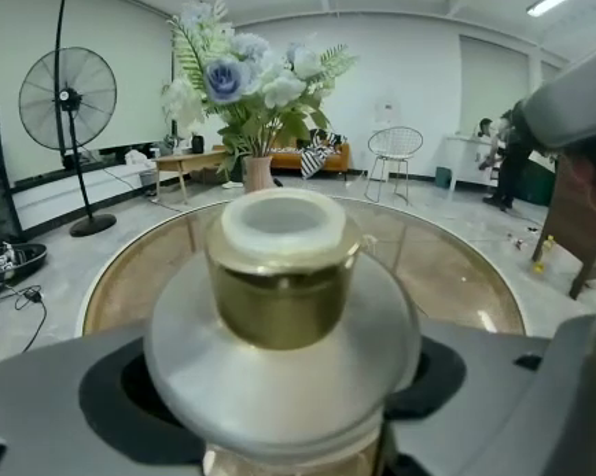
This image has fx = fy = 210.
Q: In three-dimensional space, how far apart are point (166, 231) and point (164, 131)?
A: 2.95 m
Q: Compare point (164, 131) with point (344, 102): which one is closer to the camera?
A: Point (164, 131)
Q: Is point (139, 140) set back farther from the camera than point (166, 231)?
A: Yes
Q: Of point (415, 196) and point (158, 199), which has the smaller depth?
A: Point (158, 199)
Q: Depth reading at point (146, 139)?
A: 2.08 m
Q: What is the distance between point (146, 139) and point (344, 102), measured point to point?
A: 2.93 m
